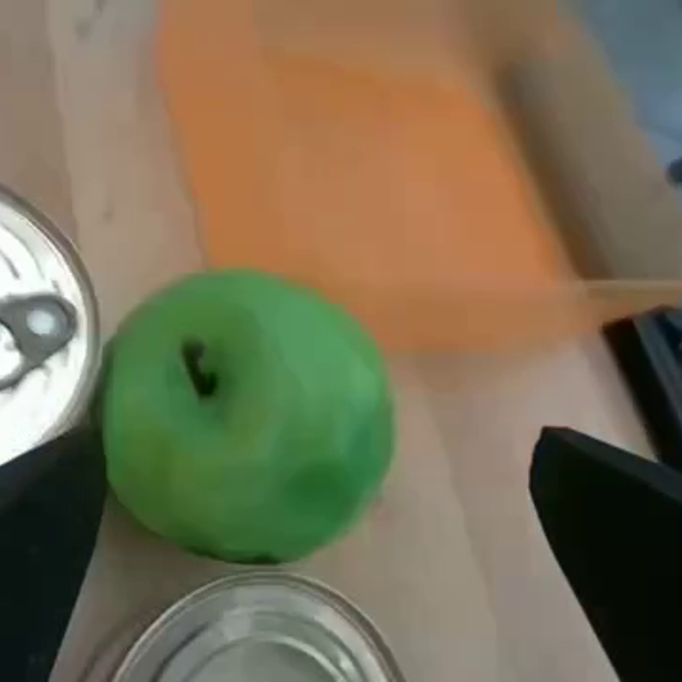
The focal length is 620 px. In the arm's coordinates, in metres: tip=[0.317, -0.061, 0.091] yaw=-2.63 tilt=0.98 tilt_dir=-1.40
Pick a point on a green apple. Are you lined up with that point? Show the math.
Green apple: pixel (245, 440)
Where the gripper would land if lowered straight down: (243, 494)
Error right in the picture: about -0.001 m
Error up in the picture: about 0.011 m
Picture right, in the arm's axes = (cos(yaw), sin(yaw)) = (cos(-2.63), sin(-2.63)) = (-0.872, -0.490)
Picture up, in the arm's axes = (-sin(yaw), cos(yaw)) = (0.490, -0.872)
Move = error right * picture right + error up * picture up = -0.001 * (-0.872, -0.490) + 0.011 * (0.490, -0.872) = (0.006, -0.009) m
Goal = tip + move = (0.317, -0.061) + (0.006, -0.009) = (0.323, -0.070) m
Distance to move = sqrt(0.006^2 + (-0.009)^2) = 0.011 m
Lined up (within 0.02 m)? 0.011 < 0.02, so yes
